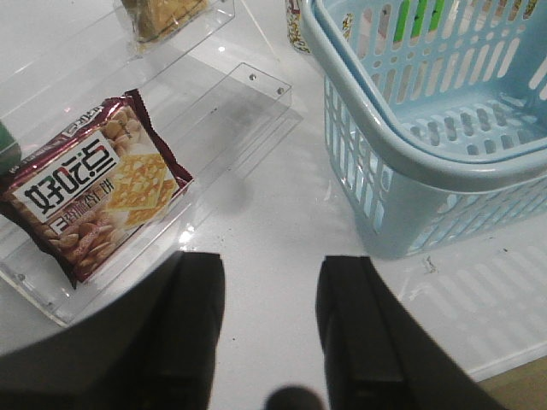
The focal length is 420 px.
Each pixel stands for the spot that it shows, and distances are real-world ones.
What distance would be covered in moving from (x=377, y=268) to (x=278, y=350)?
0.121 m

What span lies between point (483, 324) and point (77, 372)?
0.386 metres

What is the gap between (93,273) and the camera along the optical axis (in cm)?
38.4

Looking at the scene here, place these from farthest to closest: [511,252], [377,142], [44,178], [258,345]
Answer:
[511,252]
[258,345]
[44,178]
[377,142]

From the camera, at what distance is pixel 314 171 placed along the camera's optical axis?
1.551 ft

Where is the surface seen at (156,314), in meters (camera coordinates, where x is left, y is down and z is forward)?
(0.024, 0.026, 0.086)

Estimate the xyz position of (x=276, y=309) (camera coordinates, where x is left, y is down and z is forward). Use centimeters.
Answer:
(-0.2, 11.3, 38.3)

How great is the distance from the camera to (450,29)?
437mm

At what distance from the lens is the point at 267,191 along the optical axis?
458mm

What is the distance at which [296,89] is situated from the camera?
55.1 cm

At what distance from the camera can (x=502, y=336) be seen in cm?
36.5

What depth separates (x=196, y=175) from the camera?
1.549 ft

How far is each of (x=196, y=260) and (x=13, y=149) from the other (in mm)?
300

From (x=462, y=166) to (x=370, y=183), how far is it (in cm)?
12.8

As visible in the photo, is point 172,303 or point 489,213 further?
point 489,213

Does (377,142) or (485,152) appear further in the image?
(485,152)

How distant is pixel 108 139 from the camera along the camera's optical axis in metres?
0.356

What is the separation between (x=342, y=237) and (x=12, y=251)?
0.331m

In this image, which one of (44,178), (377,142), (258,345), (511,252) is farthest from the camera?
(511,252)

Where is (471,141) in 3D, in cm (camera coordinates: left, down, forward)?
(-22.5, -5.1, 48.1)

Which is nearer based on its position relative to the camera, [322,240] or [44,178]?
[44,178]

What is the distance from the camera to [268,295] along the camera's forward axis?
0.390 meters

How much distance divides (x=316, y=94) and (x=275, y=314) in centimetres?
29.2
